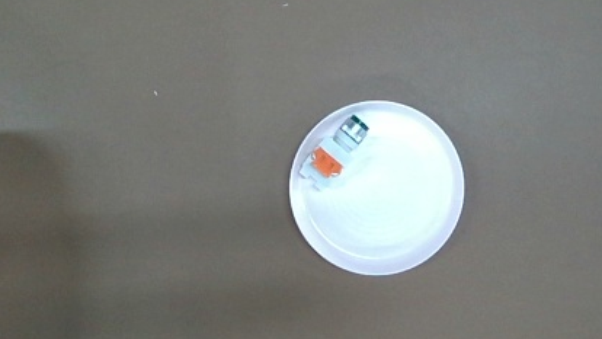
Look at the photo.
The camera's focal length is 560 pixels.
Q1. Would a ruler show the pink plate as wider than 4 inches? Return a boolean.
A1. true

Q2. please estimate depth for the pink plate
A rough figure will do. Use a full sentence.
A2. The pink plate is at a depth of 24 inches.

